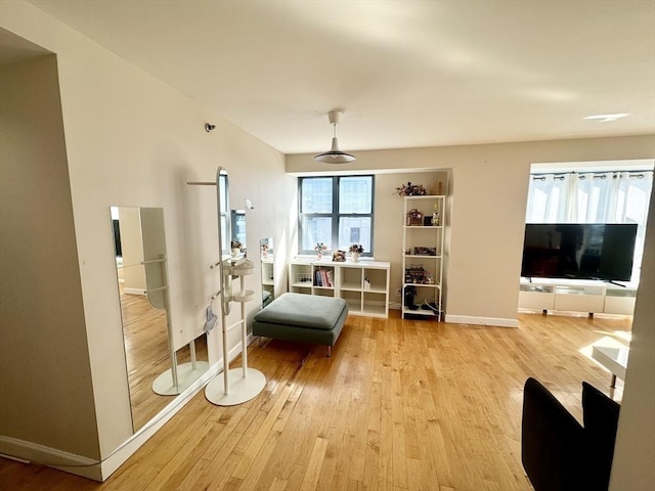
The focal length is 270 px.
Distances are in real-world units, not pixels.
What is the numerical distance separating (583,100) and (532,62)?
932 mm

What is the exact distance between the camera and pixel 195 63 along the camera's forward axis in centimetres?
162

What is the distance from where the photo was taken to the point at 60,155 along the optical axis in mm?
1308

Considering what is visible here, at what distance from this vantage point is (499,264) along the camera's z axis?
3.50 metres

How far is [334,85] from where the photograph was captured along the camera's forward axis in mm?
1873

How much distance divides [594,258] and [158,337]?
204 inches

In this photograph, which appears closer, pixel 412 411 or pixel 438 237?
pixel 412 411

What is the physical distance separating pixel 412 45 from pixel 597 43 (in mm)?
952

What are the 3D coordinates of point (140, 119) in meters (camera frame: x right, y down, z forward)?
(-1.17, -0.79, 1.69)

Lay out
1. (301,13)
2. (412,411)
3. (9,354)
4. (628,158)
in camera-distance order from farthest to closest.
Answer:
(628,158)
(412,411)
(9,354)
(301,13)

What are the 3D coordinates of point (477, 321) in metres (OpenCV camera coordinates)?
(2.02, 1.03, 3.64)

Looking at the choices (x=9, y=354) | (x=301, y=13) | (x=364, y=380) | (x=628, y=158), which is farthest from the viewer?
(x=628, y=158)

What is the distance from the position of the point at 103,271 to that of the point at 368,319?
3130mm

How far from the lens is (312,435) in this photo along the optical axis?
1806 millimetres

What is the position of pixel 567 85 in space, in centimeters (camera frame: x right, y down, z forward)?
(166, -111, 187)

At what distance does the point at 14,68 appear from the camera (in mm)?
1320

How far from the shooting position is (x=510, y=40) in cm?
138

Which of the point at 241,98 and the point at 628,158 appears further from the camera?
the point at 628,158

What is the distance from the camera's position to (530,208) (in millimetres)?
4191

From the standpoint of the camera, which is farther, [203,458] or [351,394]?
[351,394]

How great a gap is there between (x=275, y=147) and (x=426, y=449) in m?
3.48

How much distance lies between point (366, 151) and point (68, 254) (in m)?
3.32

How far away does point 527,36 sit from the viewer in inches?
53.3
